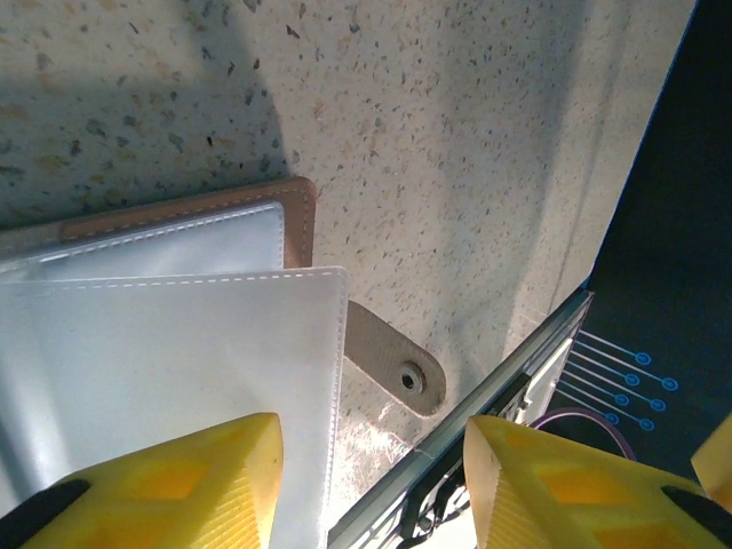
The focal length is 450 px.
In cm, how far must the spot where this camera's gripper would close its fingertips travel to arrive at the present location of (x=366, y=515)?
20.7

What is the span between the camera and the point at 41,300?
7.7 cm

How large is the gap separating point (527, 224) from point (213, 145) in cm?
23.0

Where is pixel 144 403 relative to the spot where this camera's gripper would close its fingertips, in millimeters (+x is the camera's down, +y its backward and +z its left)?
(-7, -1, 49)

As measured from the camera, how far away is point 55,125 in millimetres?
74

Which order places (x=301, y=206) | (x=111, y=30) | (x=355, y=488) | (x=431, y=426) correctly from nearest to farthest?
(x=111, y=30) → (x=301, y=206) → (x=355, y=488) → (x=431, y=426)

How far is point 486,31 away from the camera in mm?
161

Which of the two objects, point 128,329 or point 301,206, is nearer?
point 128,329

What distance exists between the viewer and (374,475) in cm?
25.0

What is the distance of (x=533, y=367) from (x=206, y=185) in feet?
1.502

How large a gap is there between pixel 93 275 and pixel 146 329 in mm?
14

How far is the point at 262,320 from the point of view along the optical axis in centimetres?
9.3

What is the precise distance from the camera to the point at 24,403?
84 mm

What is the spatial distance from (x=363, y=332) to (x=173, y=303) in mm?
61

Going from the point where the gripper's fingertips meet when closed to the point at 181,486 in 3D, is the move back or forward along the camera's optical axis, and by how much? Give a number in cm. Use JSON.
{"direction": "back", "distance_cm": 2.3}

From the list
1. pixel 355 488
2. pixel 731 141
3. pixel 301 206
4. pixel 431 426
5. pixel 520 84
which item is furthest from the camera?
pixel 731 141

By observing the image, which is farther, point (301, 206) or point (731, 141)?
point (731, 141)

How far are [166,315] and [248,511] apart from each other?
0.039 meters

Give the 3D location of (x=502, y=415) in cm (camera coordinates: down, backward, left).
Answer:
(13.3, -41.5, -12.8)

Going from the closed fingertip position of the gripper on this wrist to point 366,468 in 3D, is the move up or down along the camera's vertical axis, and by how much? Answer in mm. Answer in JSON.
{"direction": "down", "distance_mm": 69}

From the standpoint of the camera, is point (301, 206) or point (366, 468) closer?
point (301, 206)

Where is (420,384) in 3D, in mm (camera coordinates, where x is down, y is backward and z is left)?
(31, -123, -15)

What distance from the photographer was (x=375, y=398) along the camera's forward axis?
211 mm

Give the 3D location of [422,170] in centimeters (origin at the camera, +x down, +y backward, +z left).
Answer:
(-3.8, -16.5, -2.1)

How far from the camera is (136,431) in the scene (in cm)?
9.7

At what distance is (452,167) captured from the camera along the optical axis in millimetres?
181

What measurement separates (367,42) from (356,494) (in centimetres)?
21.9
